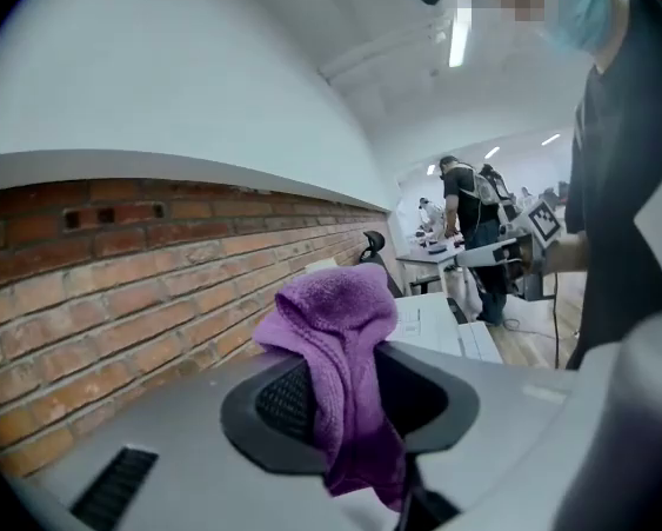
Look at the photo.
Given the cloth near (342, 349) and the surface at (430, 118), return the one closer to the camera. The cloth near (342, 349).
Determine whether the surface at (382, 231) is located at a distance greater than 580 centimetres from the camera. No.
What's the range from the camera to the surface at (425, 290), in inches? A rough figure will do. 57 inches.
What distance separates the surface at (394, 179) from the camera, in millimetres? 2759 millimetres.
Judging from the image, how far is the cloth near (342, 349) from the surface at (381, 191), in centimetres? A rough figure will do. 252 centimetres.
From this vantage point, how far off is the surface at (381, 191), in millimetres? 2271 millimetres.
